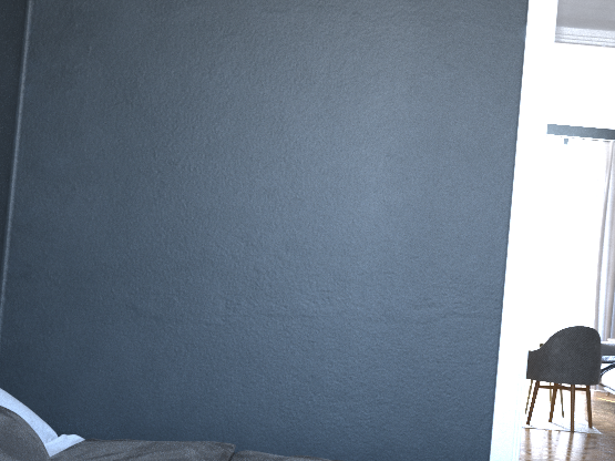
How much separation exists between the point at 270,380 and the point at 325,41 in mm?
1210

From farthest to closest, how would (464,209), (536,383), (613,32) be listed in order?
(536,383) > (613,32) > (464,209)

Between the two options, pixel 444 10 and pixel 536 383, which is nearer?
pixel 444 10

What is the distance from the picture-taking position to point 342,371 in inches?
135

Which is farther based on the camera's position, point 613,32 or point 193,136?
point 613,32

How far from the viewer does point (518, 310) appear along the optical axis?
336 centimetres

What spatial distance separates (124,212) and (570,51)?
17.4 ft

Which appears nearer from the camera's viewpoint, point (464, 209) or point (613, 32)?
point (464, 209)

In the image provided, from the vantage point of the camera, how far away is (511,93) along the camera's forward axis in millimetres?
3429

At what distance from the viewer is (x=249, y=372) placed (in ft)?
11.4

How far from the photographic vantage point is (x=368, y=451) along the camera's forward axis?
3.41 metres

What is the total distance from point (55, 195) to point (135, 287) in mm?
431

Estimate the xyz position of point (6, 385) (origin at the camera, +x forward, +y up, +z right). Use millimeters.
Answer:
(3545, -544, -1053)

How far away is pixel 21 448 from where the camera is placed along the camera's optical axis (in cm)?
153

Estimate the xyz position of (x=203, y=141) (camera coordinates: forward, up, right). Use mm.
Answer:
(3522, 313, -364)

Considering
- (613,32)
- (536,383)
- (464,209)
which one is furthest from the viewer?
(536,383)

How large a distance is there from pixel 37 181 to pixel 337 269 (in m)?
1.10

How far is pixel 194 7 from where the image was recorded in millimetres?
3548

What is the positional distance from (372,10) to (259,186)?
740 mm

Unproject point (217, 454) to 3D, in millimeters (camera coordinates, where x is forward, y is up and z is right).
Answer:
(2305, -524, -208)

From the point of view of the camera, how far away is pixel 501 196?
3415 millimetres

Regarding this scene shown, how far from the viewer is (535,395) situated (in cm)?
747

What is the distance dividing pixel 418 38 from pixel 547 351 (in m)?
4.44
